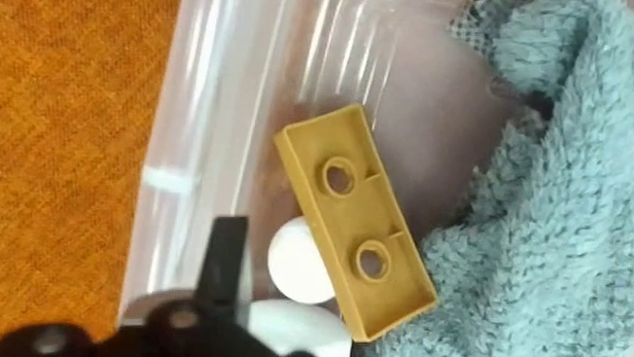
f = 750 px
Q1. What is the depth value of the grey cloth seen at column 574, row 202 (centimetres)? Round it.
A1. 28 centimetres

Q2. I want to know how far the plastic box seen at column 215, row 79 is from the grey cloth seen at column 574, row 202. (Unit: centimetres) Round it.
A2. 15 centimetres

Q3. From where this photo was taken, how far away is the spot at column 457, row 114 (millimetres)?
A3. 329 millimetres

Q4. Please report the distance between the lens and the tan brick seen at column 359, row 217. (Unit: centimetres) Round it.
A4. 30 centimetres

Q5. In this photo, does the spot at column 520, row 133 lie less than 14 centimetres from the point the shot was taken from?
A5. no

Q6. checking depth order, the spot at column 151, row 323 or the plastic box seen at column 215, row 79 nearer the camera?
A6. the spot at column 151, row 323

